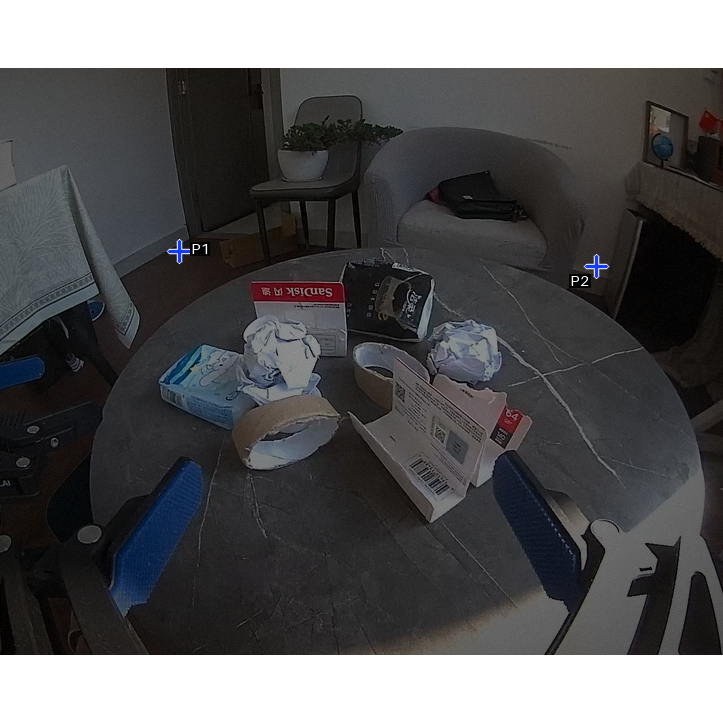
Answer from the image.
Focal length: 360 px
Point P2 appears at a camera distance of 142.2 cm.
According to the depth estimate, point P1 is 205.0 cm from the camera.
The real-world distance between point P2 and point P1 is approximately 239.7 cm.
